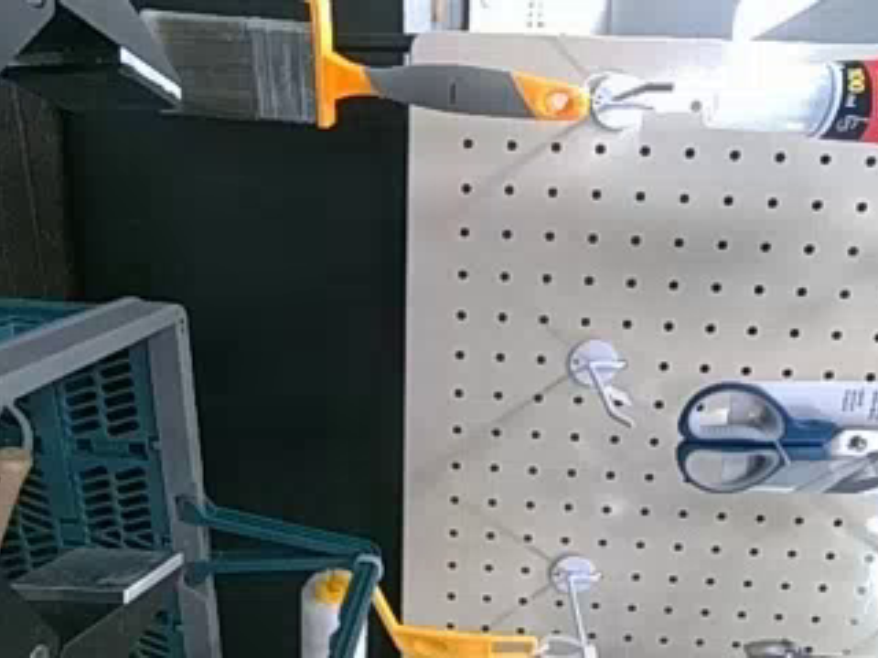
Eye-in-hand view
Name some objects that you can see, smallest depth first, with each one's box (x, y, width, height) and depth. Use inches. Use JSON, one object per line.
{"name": "metal pegboard hook", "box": [568, 340, 66, 88], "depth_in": 16.4}
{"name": "metal pegboard hook", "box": [538, 554, 63, 104], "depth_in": 18.1}

